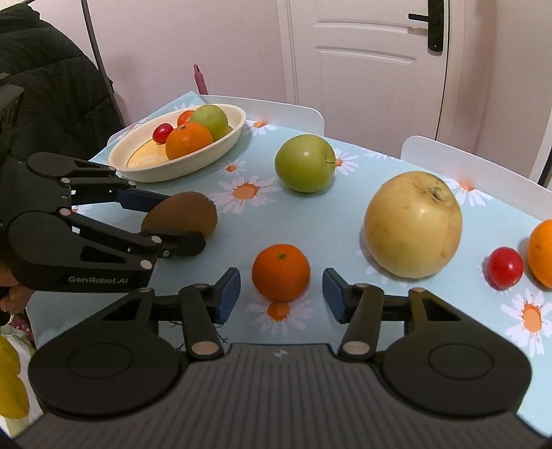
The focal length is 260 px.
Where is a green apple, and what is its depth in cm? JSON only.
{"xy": [305, 163], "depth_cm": 21.2}
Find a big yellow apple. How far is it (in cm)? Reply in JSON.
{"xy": [413, 225], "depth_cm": 13.3}
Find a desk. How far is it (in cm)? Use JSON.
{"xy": [345, 214], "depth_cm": 21.6}
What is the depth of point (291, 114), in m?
0.331
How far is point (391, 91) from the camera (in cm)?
96.6
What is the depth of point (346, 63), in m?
1.020
